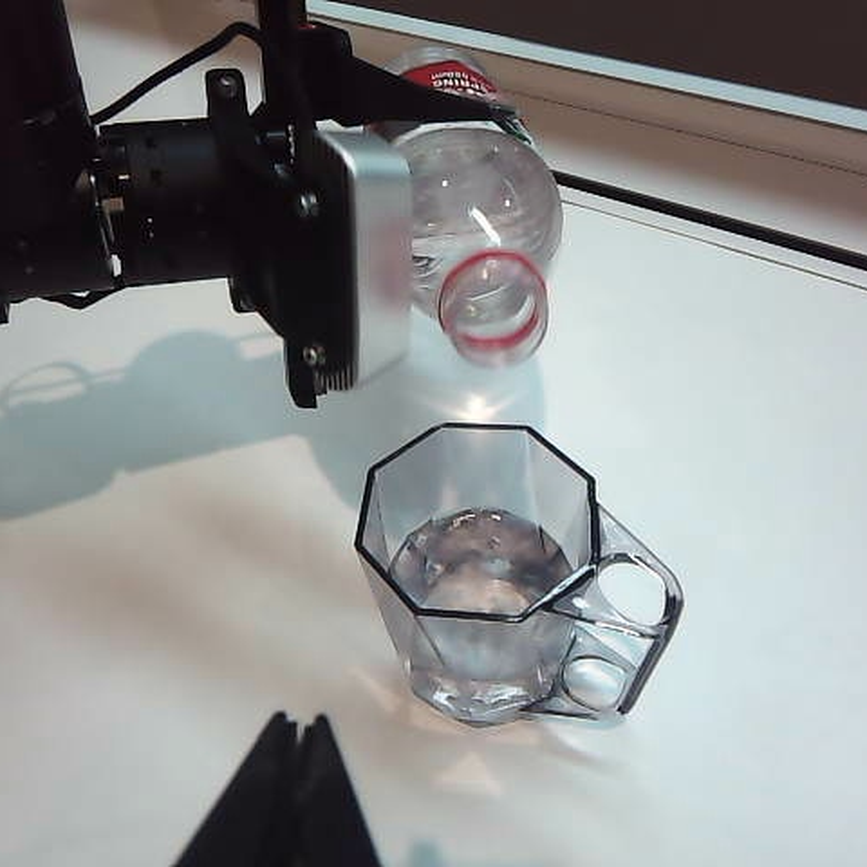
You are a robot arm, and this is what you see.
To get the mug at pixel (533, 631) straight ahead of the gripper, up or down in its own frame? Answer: Down.
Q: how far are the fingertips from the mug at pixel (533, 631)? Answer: Around 0.170 m.
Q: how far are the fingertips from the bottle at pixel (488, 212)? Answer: Around 0.195 m.
